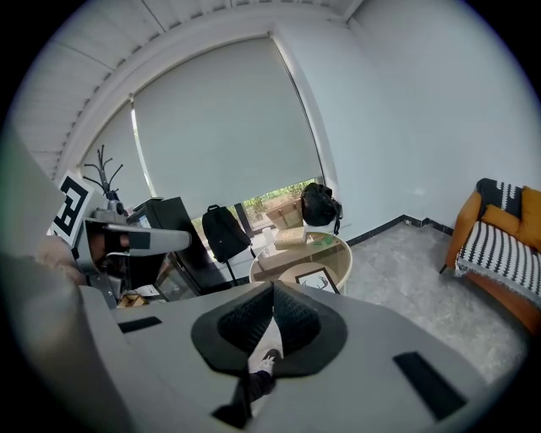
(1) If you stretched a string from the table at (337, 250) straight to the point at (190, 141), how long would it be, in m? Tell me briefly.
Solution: Straight line: 1.607 meters.
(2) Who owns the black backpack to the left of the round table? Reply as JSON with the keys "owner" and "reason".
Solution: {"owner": null, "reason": "I can't tell who owns the backpack from the photo."}
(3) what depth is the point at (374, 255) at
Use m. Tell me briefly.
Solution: Somewhere near 1.049 meters.
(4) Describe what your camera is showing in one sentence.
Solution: A fisheye view over a gripper shows a room with a grey floor, a large window with its shade mostly lowered, a round table with items on it, black backpacks, and a seat with orange cushions on the right.
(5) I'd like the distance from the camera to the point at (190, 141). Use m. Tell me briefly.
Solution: About 1.047 meters from the camera.
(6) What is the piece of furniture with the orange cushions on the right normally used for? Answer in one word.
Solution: Sitting
